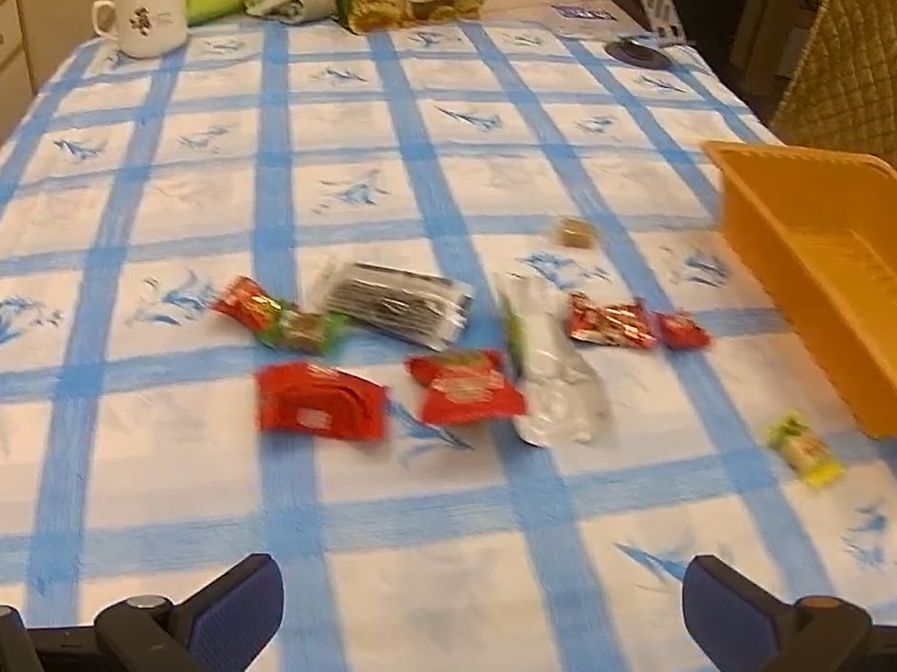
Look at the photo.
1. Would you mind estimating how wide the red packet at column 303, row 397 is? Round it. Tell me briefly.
roughly 3 cm
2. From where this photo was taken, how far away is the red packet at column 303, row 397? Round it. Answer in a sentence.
It's about 34 cm away.
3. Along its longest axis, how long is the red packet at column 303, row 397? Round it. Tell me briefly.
Best guess, 6 cm.
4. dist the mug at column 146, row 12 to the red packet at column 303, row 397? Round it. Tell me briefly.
57 cm or so.
